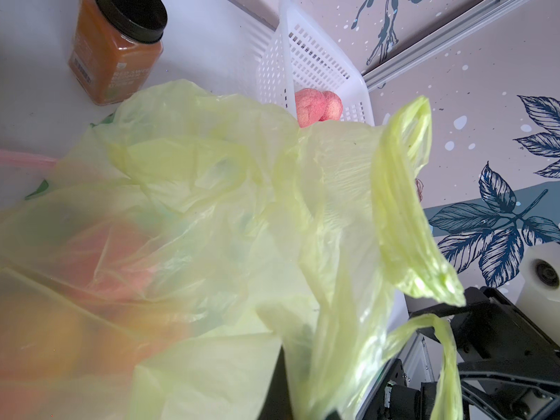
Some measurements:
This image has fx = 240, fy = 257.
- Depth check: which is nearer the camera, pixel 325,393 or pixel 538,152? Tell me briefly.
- I'd say pixel 325,393.
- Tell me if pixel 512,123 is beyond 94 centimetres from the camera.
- no
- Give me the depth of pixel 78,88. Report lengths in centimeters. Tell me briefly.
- Roughly 22.7 centimetres.
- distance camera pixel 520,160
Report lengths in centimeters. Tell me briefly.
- 54.2 centimetres or so.
